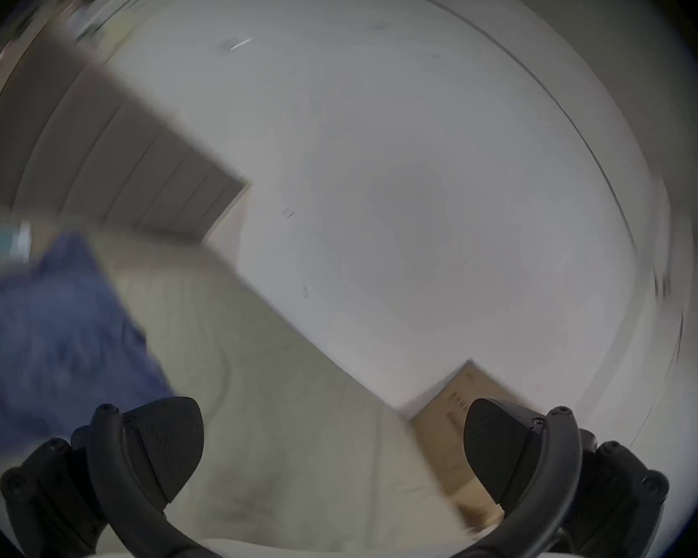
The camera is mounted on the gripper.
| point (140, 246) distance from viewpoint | 52cm |
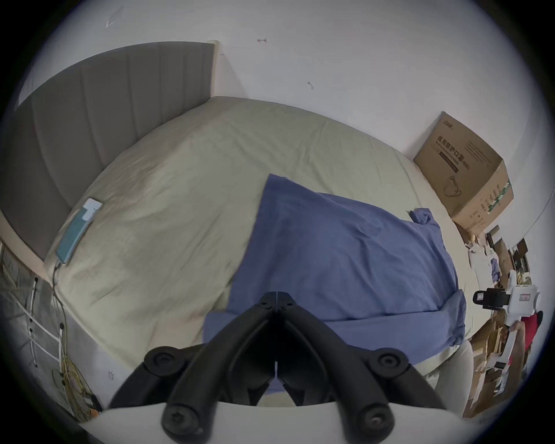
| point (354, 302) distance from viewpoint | 22cm |
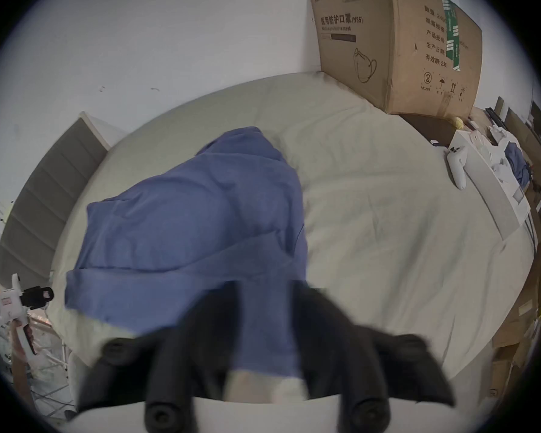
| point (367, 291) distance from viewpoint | 17cm |
